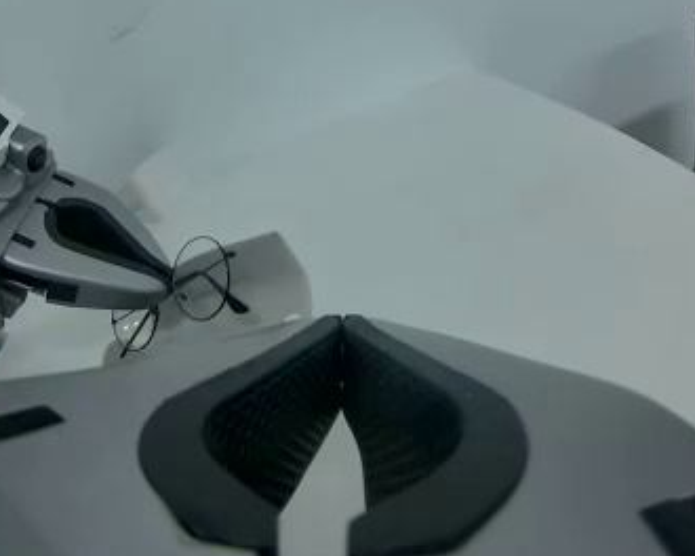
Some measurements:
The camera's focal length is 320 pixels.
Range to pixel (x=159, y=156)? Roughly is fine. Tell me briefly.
From the viewpoint of this photo, pixel (x=159, y=156) is 45cm away.
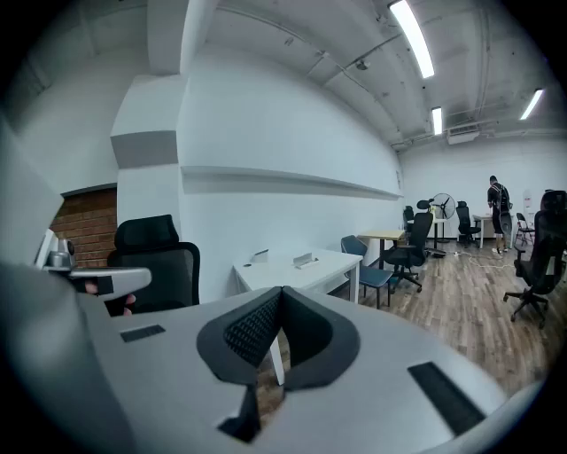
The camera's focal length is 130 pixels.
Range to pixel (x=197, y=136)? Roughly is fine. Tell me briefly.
From the viewpoint of this photo, pixel (x=197, y=136) is 65cm away.
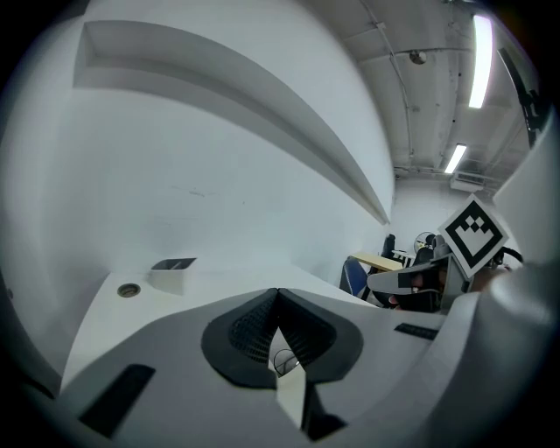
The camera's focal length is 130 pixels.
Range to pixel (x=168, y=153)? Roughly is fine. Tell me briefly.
From the viewpoint of this photo, pixel (x=168, y=153) is 26cm away.
